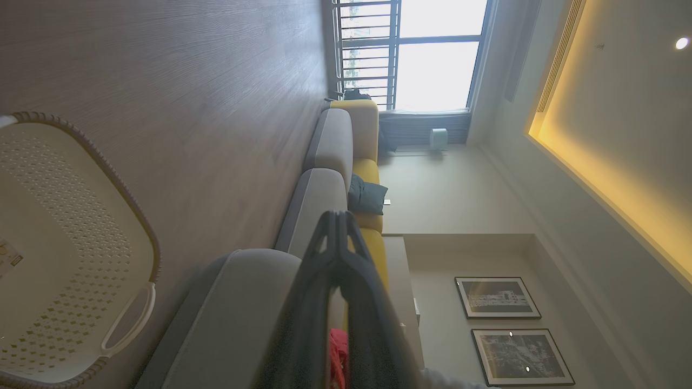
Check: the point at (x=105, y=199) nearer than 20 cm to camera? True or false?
false
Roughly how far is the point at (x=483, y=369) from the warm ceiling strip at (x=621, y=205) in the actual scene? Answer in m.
around 1.630 m
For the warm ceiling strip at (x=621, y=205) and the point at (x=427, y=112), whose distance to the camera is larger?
the point at (x=427, y=112)
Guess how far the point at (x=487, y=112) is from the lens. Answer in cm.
around 338.0 cm
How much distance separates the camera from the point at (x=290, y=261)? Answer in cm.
around 73.3 cm
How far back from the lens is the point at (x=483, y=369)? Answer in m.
around 1.732 m
